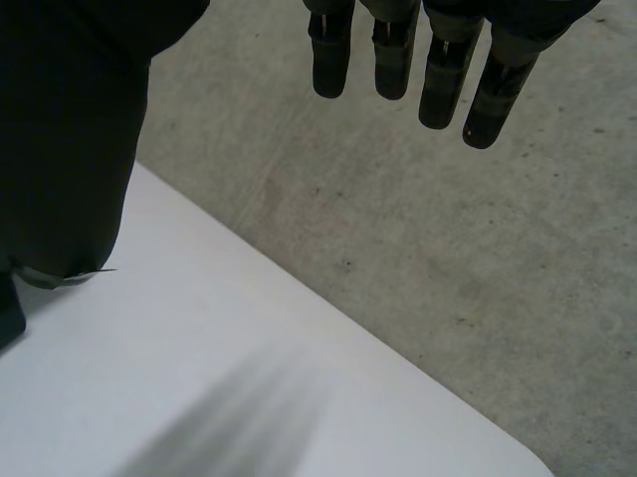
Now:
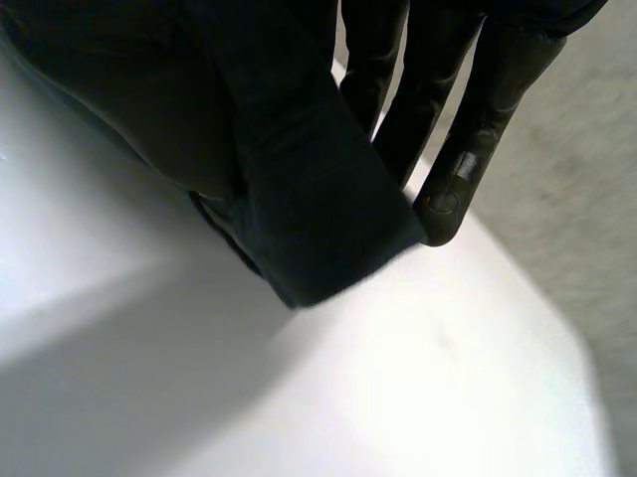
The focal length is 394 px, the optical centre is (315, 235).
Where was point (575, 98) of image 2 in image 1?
[456, 228]
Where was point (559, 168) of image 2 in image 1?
[464, 292]
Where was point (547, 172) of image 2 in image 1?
[455, 298]
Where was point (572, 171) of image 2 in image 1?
[476, 293]
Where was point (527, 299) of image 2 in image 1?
[479, 440]
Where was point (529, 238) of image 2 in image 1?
[459, 366]
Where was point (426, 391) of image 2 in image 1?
out of view
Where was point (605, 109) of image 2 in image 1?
[484, 233]
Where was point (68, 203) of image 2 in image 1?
out of view
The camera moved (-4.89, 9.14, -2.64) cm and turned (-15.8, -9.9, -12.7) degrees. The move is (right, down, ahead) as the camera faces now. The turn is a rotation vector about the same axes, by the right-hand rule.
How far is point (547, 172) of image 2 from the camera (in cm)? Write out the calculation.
In image 1: (455, 298)
Lens distortion: small
Without the rotation = (455, 298) rotated by (15.8, 9.9, 12.7) degrees = (527, 229)
Disparity in y = 229 - 172 = 57 px
Pixels from centre = 229 - 235 = -6 px
Depth = (focal length × move down - pixels from centre × move ahead) / disparity = (394 × 9.14 - (-6) × (-2.64)) / 57 = (3601.16 - 15.84) / 57 = 3585.32 / 57 = 62.9 cm
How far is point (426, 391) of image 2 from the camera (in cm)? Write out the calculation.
In image 1: out of view, so can't triangulate
Estimated depth ≈ 30.0 cm
